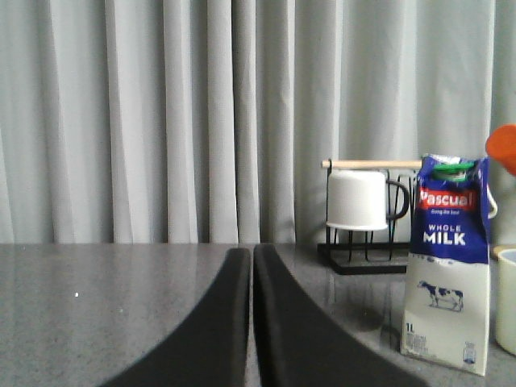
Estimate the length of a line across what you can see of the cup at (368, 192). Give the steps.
True span ≈ 9.0 cm
Endpoints: (367, 229), (369, 170)
Span in the image = sqrt((369 - 367)^2 + (229 - 170)^2) = 59 px
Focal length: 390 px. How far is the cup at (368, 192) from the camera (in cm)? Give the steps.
Depth = focal length * true span / span in the image = 390 * 9.0 / 59 = 59.5 cm
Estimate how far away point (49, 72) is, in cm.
73.5
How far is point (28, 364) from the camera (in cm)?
37.6
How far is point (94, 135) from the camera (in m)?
0.78
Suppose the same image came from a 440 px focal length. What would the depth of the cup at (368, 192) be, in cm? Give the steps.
Depth = focal length * true span / span in the image = 440 * 9.0 / 59 = 67.1 cm
